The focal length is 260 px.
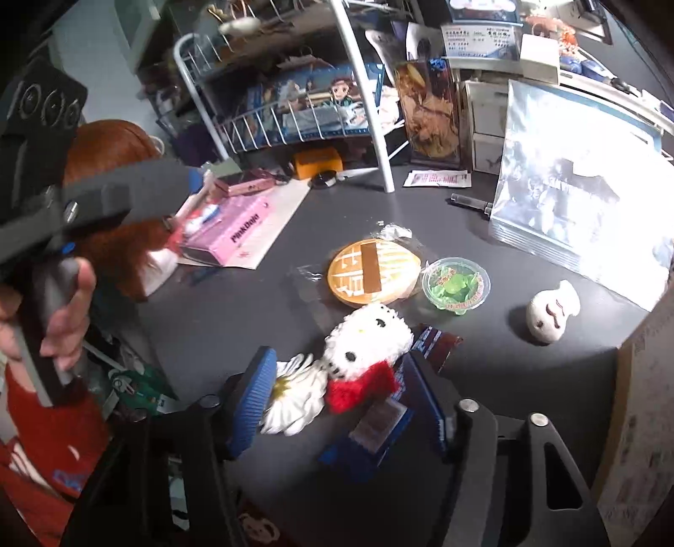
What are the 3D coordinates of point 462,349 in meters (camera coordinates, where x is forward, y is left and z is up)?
(0.154, -0.083, -0.041)

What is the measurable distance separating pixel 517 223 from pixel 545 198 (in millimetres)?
40

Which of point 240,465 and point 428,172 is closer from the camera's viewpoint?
point 240,465

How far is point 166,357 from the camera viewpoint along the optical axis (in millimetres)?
229

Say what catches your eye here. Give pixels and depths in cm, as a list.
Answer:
- flower (295,398): 13.9 cm
- orange disc (373,276): 19.4 cm

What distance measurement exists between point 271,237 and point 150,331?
0.667 ft

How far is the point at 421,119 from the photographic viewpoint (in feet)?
0.918

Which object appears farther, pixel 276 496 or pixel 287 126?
pixel 287 126

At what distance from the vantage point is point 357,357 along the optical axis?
5.51 inches

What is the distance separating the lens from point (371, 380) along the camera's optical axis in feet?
0.449

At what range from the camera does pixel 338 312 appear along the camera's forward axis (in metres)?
0.204

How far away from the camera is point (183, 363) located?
216mm

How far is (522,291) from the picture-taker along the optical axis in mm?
163

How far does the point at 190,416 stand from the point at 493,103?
0.363 metres

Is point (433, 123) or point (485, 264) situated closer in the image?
point (485, 264)

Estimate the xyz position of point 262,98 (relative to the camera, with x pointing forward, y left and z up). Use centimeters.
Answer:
(33.5, 12.3, 31.3)

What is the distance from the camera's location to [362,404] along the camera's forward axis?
151 mm

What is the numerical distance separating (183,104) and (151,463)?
0.767 meters
